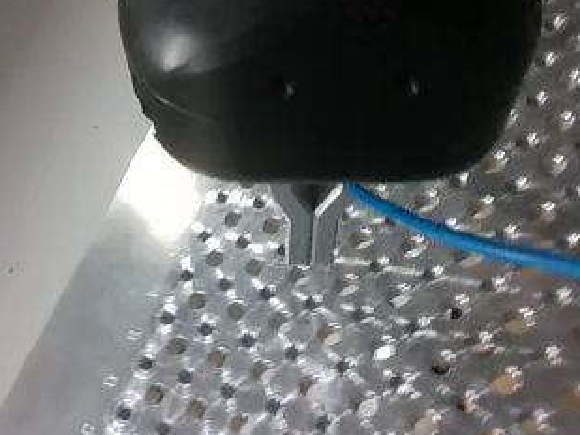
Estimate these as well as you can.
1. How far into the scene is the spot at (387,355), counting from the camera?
about 0.198 m
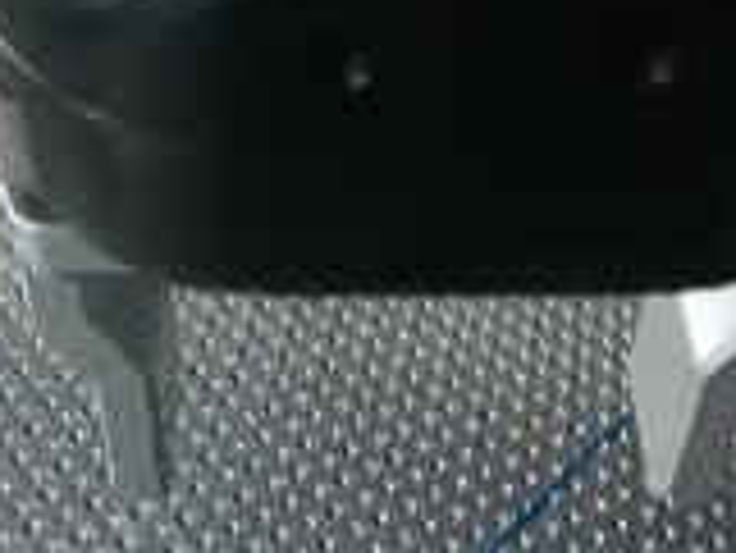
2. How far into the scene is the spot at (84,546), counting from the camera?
about 0.551 m
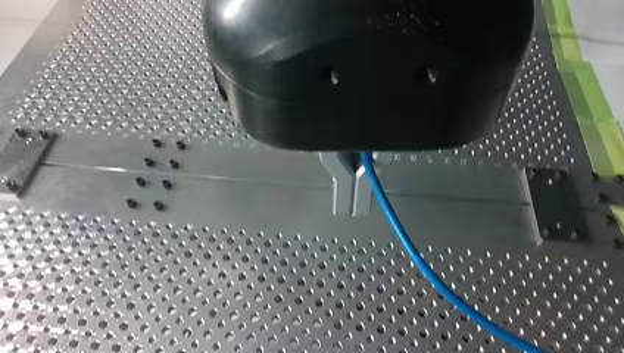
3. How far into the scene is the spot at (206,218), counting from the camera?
about 0.491 m
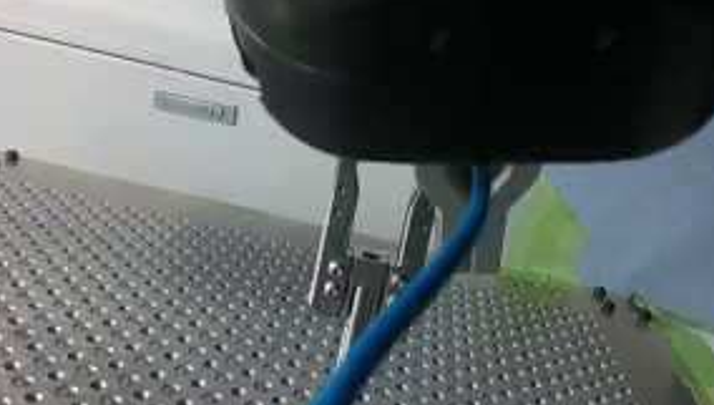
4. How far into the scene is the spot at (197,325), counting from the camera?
about 0.436 m
